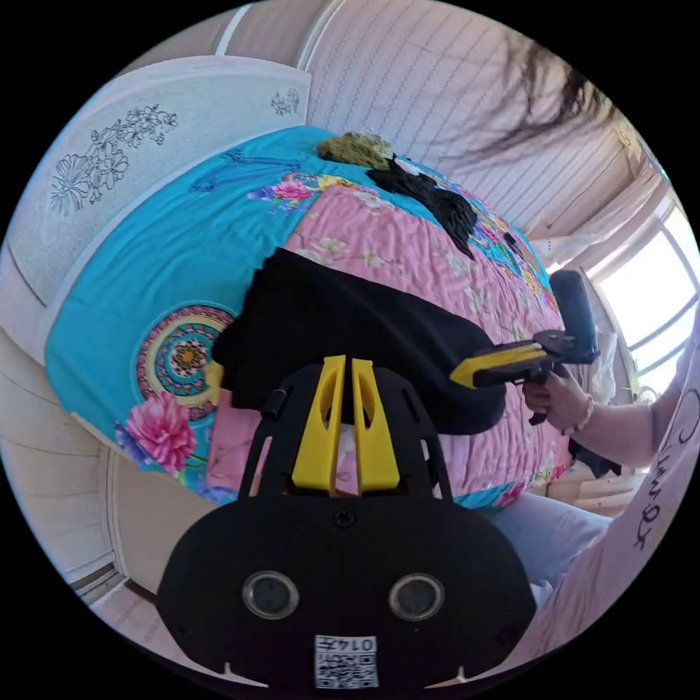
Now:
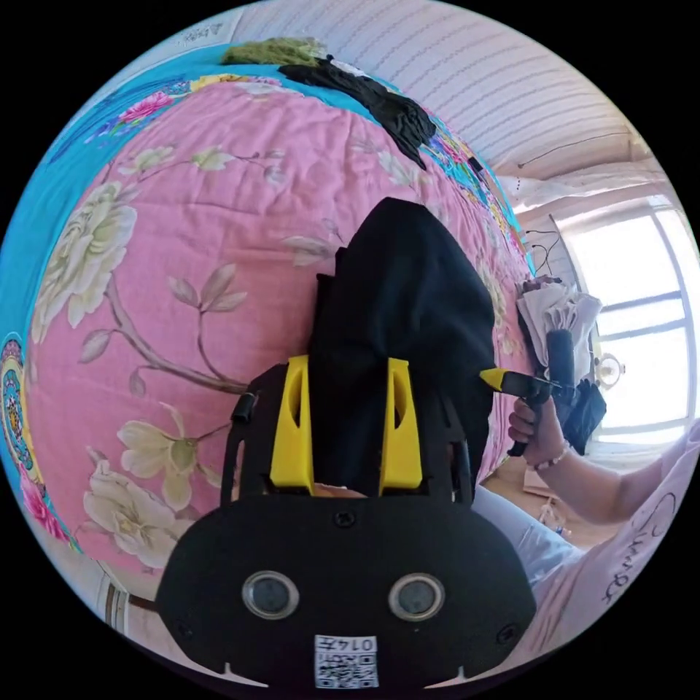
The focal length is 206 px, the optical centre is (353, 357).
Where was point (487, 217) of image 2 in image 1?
[520, 285]
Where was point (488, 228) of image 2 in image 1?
[521, 294]
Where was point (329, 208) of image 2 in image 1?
[431, 295]
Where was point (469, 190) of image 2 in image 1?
[505, 266]
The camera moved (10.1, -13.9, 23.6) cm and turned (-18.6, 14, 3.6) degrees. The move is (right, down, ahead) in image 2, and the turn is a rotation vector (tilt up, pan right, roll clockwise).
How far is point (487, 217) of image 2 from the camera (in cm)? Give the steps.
Same point in image 1: (520, 285)
Lens distortion: too large to triangulate
Depth by eye ≈ 60.3 cm
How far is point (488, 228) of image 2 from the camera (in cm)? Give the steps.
Same point in image 1: (521, 294)
Lens distortion: too large to triangulate
Depth by eye ≈ 55.1 cm
